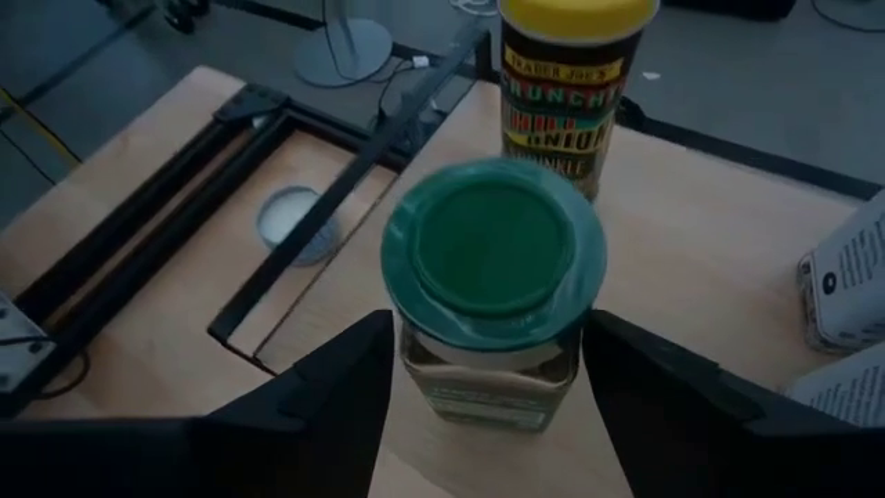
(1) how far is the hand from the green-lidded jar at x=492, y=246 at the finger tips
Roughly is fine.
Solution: 3 centimeters
